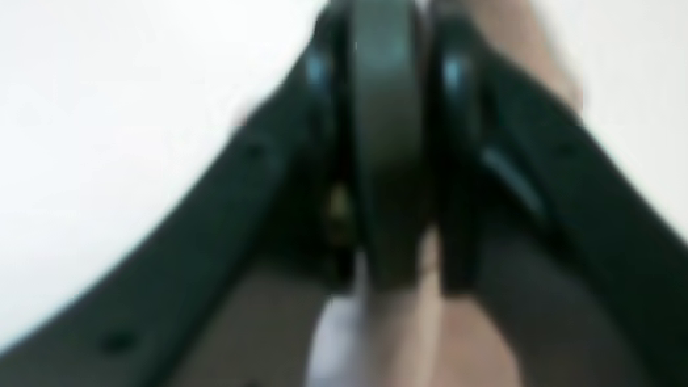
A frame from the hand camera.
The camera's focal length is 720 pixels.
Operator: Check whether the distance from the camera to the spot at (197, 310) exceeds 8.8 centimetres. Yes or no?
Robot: no
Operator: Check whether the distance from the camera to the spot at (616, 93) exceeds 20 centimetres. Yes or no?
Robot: yes
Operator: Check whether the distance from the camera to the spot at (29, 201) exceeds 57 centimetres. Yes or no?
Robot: no
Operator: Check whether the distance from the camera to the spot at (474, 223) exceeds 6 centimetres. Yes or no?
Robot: yes
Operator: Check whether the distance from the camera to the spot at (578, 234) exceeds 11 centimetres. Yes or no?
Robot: no
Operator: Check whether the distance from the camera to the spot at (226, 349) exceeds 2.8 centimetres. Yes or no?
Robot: yes
